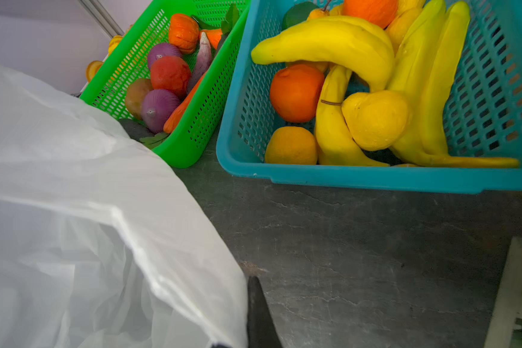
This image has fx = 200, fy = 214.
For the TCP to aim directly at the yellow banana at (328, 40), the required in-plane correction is eight centimetres right and eleven centimetres up.
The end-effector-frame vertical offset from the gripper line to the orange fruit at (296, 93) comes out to six centimetres up.
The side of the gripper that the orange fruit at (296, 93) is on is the right.
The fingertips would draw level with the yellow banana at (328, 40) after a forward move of sixteen centimetres.
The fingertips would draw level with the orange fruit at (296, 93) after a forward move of twenty-one centimetres.
